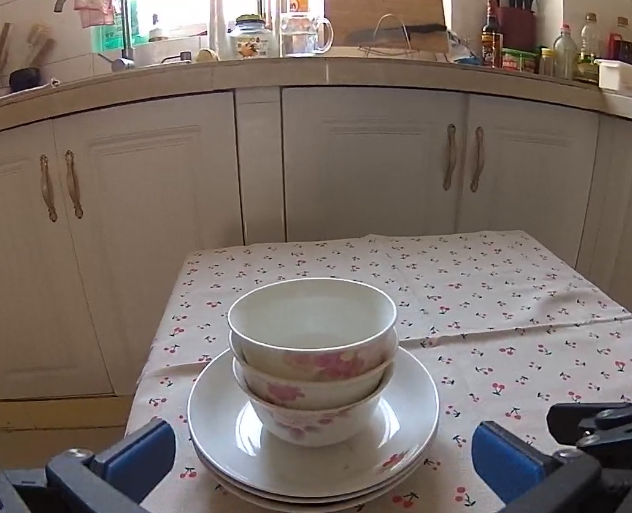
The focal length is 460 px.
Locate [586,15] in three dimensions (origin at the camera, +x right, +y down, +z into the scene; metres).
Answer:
(0.776, -0.743, 1.036)

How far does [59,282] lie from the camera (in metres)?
0.904

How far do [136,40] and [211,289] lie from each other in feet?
3.370

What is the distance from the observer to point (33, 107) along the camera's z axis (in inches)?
28.48

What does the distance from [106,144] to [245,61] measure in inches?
12.29

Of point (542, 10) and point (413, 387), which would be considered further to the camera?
point (542, 10)

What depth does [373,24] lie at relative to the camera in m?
1.172

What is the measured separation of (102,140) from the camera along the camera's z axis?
81.1 centimetres

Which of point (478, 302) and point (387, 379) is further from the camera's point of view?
point (478, 302)

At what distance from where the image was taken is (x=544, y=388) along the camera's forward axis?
0.370 metres

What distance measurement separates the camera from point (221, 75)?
30.09 inches

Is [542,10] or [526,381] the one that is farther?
[542,10]

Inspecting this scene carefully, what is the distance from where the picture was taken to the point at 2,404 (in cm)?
98.8

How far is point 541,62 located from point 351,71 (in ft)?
2.373

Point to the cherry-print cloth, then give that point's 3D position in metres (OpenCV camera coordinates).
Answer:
(512, 304), at (0.240, 0.054, 0.521)

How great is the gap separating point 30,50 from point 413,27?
112.9 centimetres

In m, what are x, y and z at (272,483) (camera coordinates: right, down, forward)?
(-0.028, 0.143, 0.263)

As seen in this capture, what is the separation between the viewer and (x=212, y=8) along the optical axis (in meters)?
1.117
